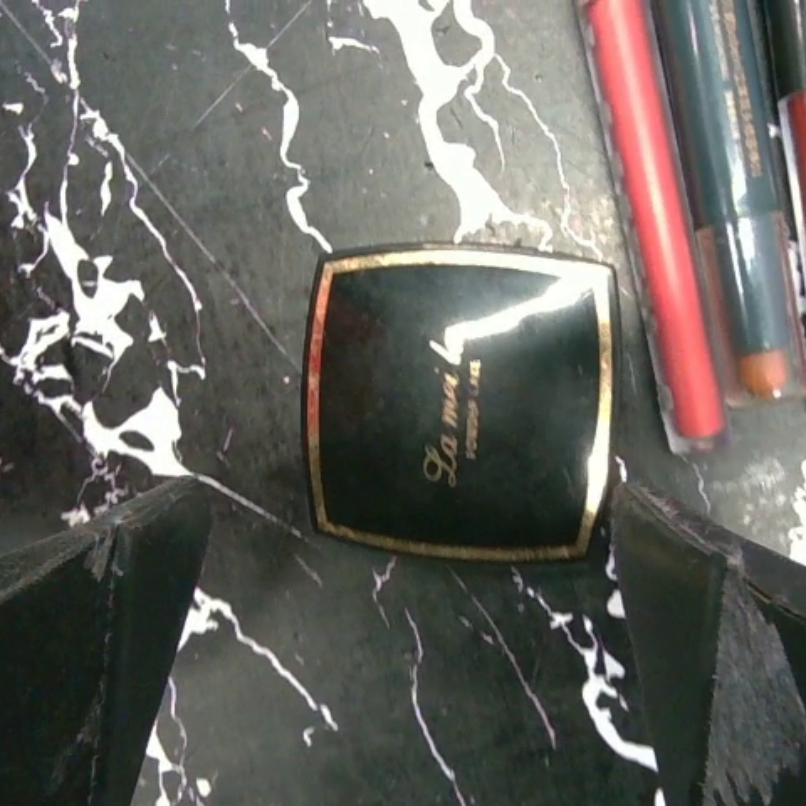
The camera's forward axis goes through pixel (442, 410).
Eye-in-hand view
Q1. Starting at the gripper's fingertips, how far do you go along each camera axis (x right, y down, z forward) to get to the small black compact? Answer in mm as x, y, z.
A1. (12, -19, 1)

